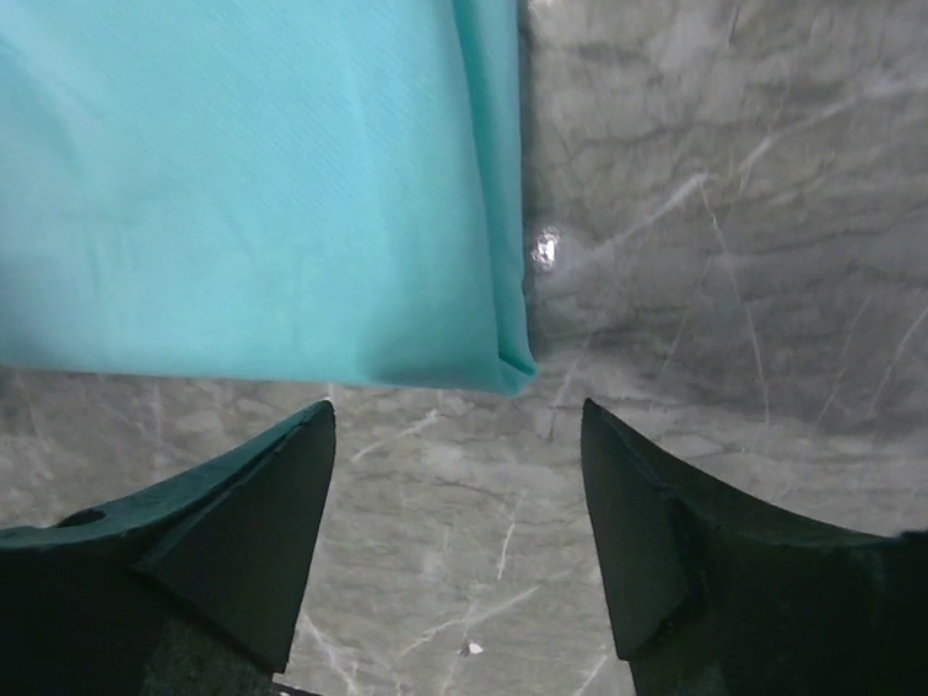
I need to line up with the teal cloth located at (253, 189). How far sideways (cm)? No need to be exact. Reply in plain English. Seen from the wrist camera, the teal cloth located at (253, 189) is offset from the fingertips by 5 centimeters to the left.
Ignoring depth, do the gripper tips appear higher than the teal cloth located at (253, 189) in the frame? No.
